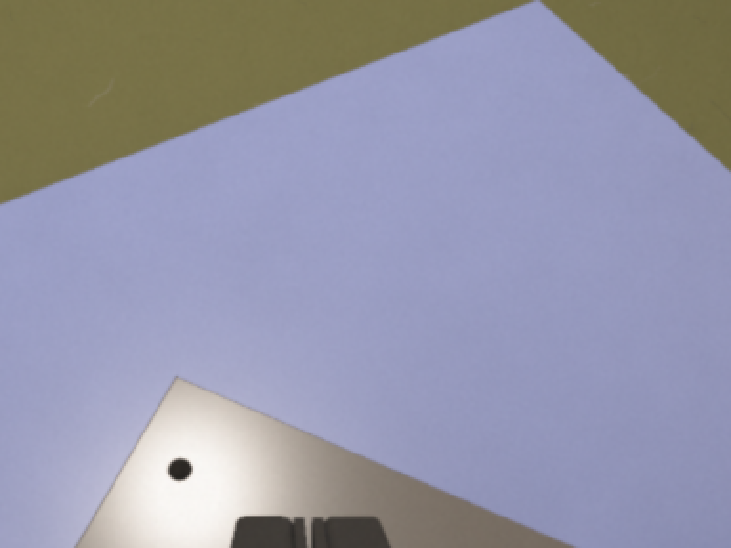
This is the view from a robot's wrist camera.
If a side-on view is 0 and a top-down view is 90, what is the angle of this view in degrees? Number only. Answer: 54
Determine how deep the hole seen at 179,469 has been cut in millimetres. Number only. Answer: 9
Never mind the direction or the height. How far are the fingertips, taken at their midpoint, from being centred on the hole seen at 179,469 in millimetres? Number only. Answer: 36
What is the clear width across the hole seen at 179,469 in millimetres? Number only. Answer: 5
